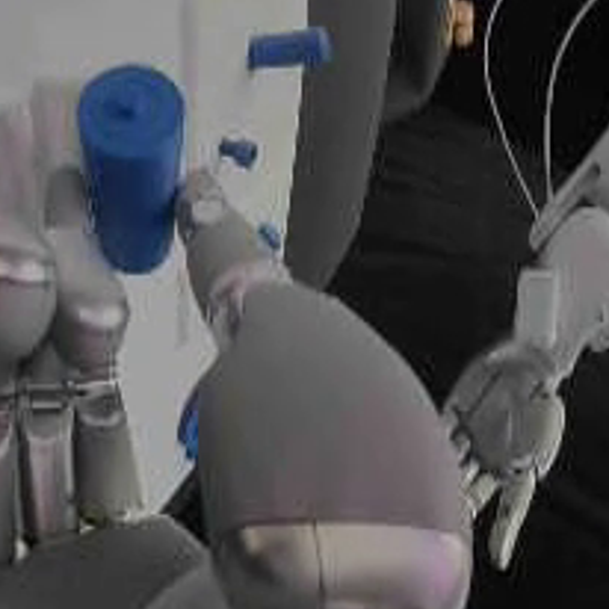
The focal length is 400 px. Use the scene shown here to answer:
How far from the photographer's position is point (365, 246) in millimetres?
1549

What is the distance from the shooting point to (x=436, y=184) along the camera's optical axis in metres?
2.048

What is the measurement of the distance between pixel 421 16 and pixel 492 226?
943 millimetres

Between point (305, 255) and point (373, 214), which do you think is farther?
point (373, 214)

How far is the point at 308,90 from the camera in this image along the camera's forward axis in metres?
0.333

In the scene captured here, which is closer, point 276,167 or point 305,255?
point 276,167

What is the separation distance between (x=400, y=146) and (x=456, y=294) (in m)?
1.012

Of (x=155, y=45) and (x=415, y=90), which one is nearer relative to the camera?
(x=155, y=45)

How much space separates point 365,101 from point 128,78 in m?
0.495

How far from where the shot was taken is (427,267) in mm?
1560

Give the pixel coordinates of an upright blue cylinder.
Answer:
(128, 164)

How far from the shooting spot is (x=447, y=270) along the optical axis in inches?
62.39

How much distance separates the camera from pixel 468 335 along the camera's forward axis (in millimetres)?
1381

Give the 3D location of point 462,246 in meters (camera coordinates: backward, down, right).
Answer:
(-1.719, -0.186, 0.688)

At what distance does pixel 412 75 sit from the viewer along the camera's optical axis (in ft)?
4.308

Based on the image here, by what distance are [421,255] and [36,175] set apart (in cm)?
160.1

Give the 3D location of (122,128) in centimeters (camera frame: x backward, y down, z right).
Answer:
(-10.1, -4.1, -5.0)

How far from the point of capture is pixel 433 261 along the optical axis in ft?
5.246
